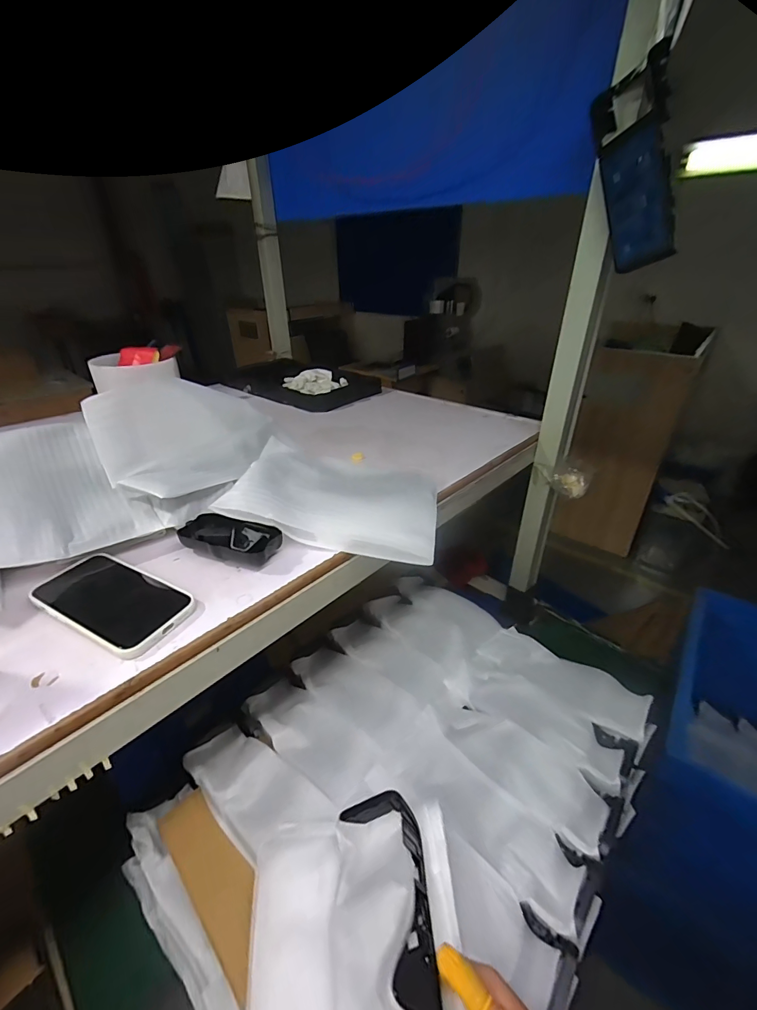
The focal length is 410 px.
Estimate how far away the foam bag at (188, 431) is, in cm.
51.3
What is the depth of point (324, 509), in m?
0.488
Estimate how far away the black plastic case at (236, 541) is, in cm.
44.2
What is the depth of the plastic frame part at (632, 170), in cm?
48.8
